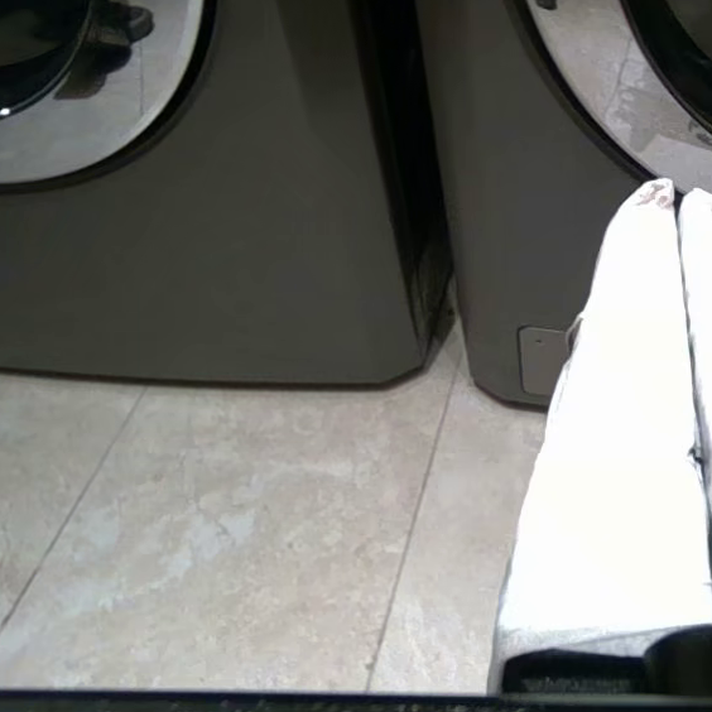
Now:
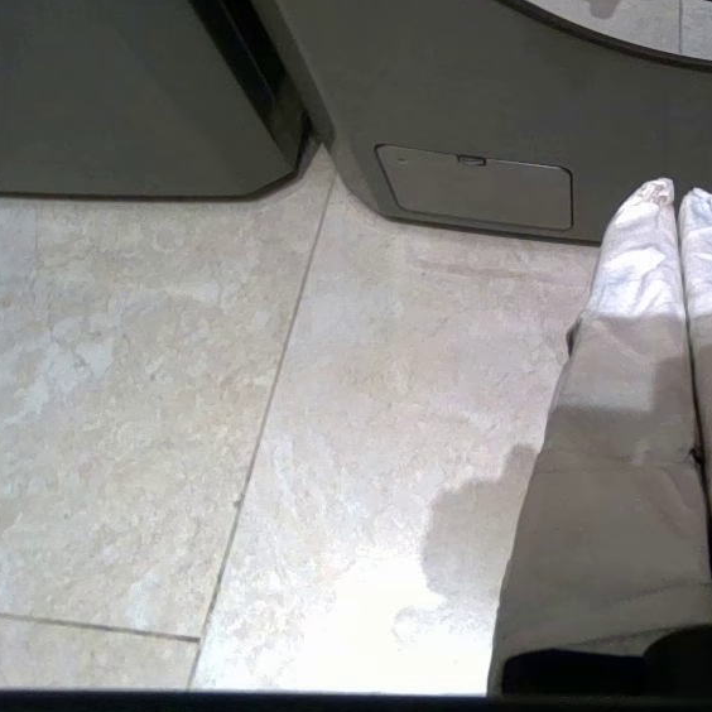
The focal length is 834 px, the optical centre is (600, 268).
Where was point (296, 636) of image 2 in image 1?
out of view
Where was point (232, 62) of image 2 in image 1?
[404, 259]
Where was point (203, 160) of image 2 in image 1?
[359, 347]
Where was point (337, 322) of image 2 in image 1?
[462, 496]
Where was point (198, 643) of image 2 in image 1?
out of view
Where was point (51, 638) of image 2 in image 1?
out of view
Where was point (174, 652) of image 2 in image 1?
out of view
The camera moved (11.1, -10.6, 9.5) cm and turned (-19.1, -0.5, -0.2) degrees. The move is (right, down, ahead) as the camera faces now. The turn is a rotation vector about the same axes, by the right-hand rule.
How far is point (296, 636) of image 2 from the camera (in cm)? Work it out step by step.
Same point in image 1: out of view, so can't triangulate
Depth ≈ 65.0 cm
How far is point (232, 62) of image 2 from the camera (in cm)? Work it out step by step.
Same point in image 1: (404, 259)
Lens distortion: small
Corrected for the turn = (404, 259) rotated by (19.1, 0.5, 0.2) degrees = (400, -31)
Shift in x = 400 - 232 = 168 px
Pixels from centre = 400 - 600 = -200 px
Depth = (focal length * move right - pixels from centre * move ahead) / shift = (834 * 11.1 - (-200) * 9.5) / 168 = (9257.4 - (-1900)) / 168 = 11157.4 / 168 = 66.4 cm
